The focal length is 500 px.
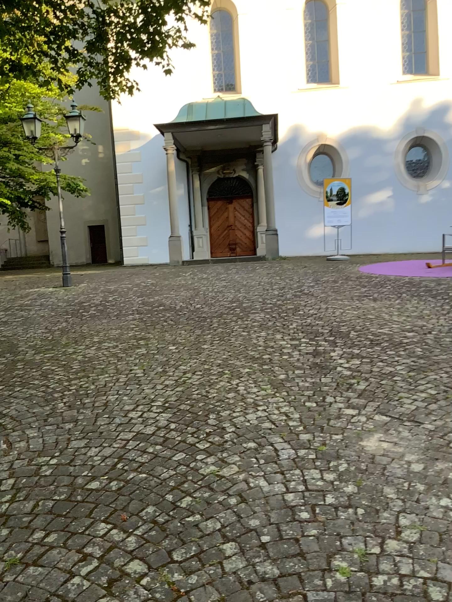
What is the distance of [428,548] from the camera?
1.86m

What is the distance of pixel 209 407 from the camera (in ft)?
11.0

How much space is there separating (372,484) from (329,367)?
179 centimetres

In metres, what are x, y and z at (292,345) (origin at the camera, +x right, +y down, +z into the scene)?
(0.63, 0.48, 4.73)

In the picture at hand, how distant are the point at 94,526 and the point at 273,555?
0.77 metres

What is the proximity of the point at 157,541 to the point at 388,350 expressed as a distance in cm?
294

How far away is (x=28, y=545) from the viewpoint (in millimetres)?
2023

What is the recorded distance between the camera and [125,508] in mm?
2227

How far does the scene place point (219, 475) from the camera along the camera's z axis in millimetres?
2441

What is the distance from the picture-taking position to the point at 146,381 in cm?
398

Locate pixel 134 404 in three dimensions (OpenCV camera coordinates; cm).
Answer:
(-63, 76, 347)

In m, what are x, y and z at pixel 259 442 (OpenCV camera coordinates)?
(0.19, 0.82, 2.79)

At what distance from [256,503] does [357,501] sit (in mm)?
435

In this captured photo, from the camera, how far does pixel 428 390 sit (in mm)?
3418

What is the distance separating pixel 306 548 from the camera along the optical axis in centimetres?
188

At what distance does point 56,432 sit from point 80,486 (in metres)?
0.71

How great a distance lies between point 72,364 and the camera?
4566mm
